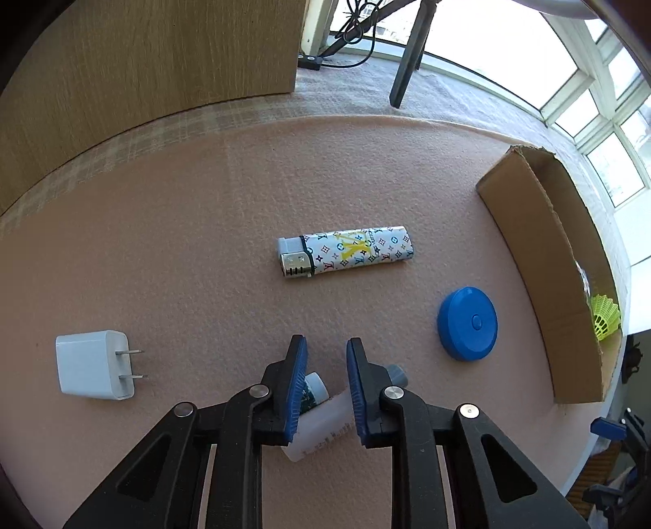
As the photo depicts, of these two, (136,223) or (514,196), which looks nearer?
(136,223)

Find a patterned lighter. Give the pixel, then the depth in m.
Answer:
[350,252], 0.138 m

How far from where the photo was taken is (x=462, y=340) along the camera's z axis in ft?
0.439

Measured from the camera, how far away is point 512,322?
0.165m

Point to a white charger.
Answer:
(92, 364)

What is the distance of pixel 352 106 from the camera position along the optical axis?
8.10 inches

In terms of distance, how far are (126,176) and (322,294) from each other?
0.174 meters

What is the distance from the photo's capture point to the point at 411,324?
144mm

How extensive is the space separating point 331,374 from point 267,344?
0.037 meters

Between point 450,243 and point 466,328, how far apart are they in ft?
0.221

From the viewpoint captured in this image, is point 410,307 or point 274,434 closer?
point 274,434

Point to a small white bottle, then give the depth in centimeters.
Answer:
(322,423), 10.1 centimeters

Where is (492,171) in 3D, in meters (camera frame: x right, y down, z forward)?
(0.151, -0.096, 0.175)

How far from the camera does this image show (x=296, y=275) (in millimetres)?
132

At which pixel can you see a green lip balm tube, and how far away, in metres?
[313, 389], 0.108 metres

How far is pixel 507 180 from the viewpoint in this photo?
16.3 centimetres

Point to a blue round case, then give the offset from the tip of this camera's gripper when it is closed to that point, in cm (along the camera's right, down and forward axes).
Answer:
(468, 324), offset (9.0, -0.5, 0.8)

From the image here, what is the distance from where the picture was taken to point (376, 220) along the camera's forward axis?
16.2 cm

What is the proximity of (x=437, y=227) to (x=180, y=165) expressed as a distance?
196mm

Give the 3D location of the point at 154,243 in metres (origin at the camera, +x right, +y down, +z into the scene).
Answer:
(-0.105, -0.021, 0.125)

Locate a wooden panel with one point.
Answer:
[143, 61]

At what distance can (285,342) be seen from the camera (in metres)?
0.126
